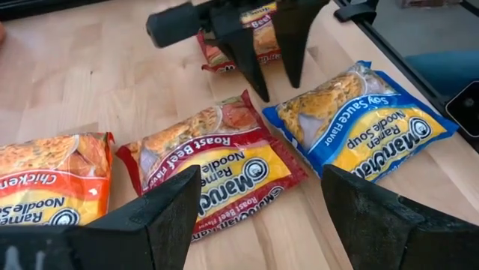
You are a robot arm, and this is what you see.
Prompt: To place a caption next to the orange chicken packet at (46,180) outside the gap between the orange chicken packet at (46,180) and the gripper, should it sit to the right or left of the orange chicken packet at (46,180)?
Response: Left

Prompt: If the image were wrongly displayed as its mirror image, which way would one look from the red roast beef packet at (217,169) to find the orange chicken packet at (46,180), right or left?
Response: Right

